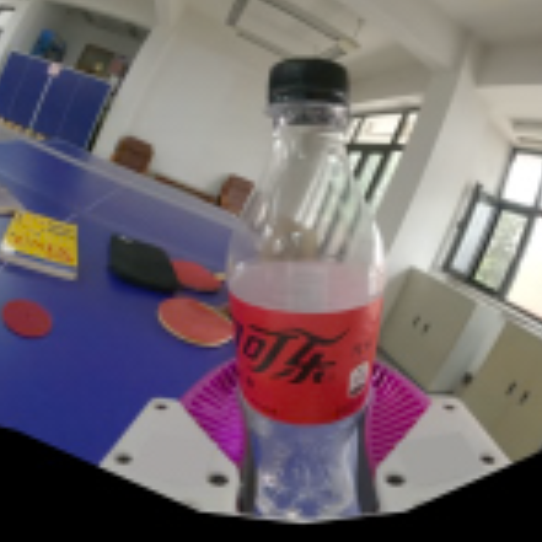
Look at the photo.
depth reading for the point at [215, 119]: 19 feet
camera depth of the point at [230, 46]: 17 feet
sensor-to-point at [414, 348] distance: 9 feet
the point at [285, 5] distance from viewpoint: 10 feet
